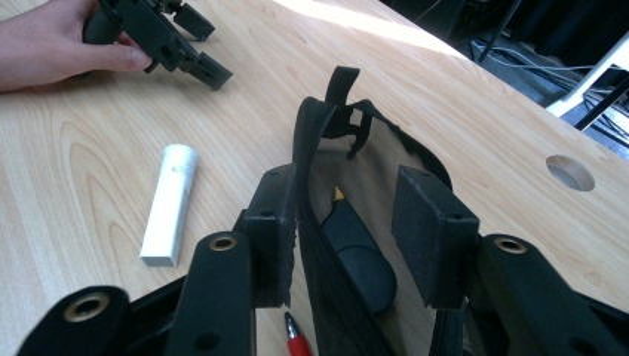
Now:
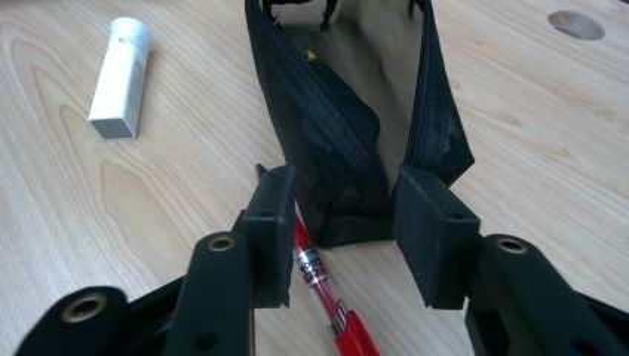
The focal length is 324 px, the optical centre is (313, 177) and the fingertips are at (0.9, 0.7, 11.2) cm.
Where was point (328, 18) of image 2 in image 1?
[356, 151]
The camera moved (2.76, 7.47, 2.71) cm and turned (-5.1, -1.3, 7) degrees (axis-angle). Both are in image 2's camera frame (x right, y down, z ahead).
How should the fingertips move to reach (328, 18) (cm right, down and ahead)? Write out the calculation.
Match in image 1: (356, 151)
Lens distortion: small
With the camera's turn undone = (356, 151) rotated by (5.1, 1.3, -7) degrees = (359, 116)
Shift in y = 116 − 18 = 98 px
Pixels from centre = 116 − 177 = -61 px
Depth = (focal length × move down − pixels from centre × move ahead) ÷ shift = (324 × 7.47 − (-61) × 2.71) ÷ 98 = (2420.28 − (-165.31)) ÷ 98 = 2585.59 ÷ 98 = 26.4 cm
Right of the camera = (x − centre x) × depth ÷ focal length = (328 − 313) × 26.4 ÷ 324 = 1.2 cm
Down from the camera = (y − centre y) × depth ÷ focal length = (18 − 177) × 26.4 ÷ 324 = -13.0 cm
From the fingertips = (right, down, depth) − fingertips = (1.2, -13.0, 26.4) − (0.9, 0.7, 11.2) = (0.3, -13.7, 15.2) cm
If I closed now, would that point be between the fingertips? no
